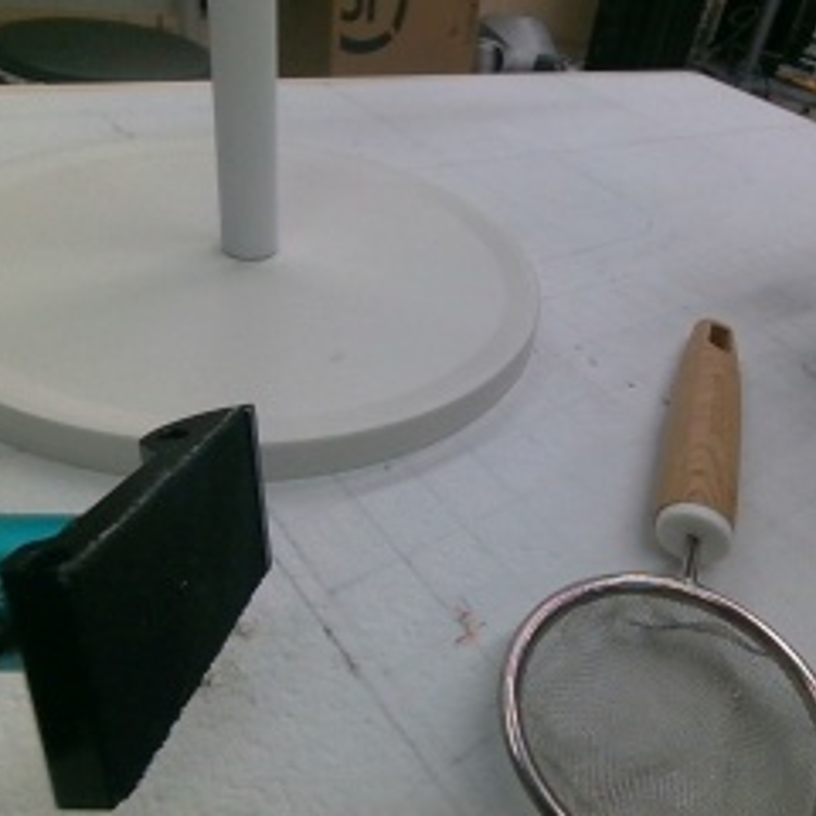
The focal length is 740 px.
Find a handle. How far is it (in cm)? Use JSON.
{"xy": [695, 481], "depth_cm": 19.5}
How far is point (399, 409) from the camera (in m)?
0.209
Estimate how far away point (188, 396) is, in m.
0.196
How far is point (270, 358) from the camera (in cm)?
21.6
